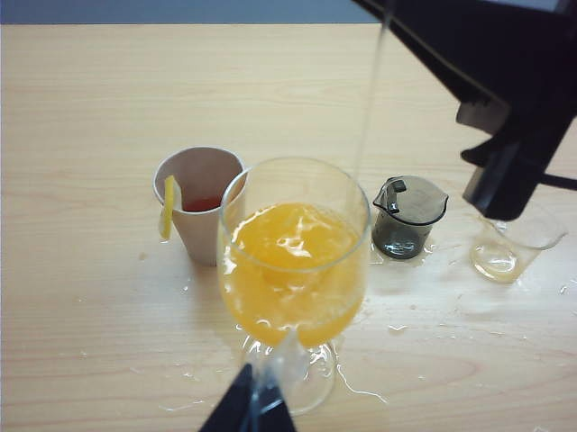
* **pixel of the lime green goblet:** not in this picture
* **pixel of the goblet:** (293, 261)
